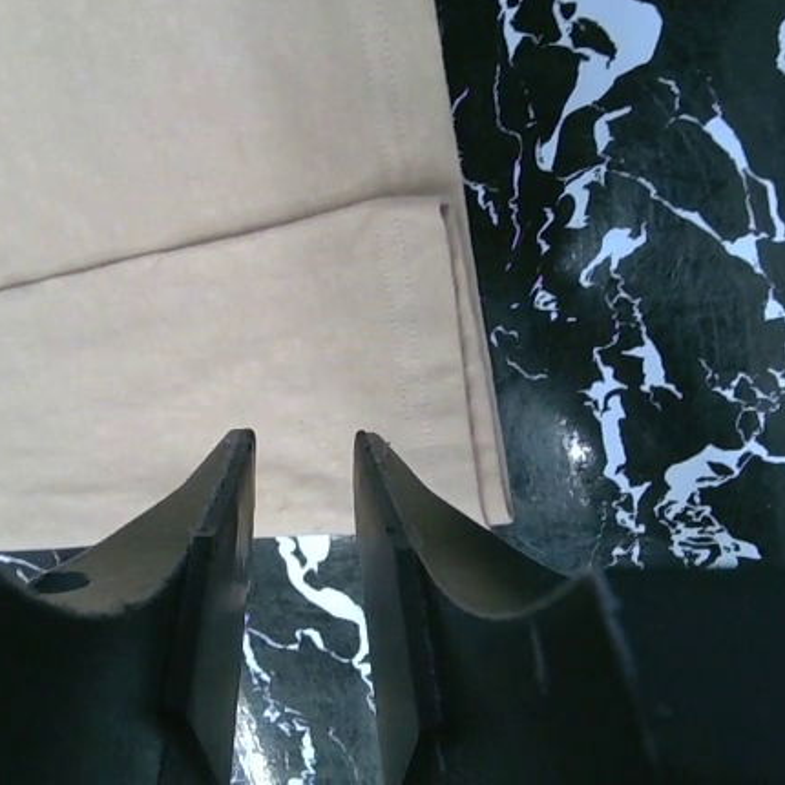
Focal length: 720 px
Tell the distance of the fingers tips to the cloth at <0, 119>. Estimated at 180 mm.
